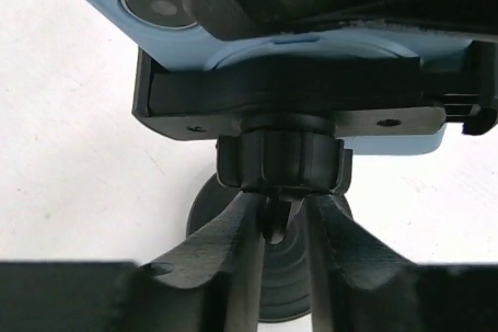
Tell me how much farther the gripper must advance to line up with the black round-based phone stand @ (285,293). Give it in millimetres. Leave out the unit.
17
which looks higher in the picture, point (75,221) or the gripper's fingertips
the gripper's fingertips
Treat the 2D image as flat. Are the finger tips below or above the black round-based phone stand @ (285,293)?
above
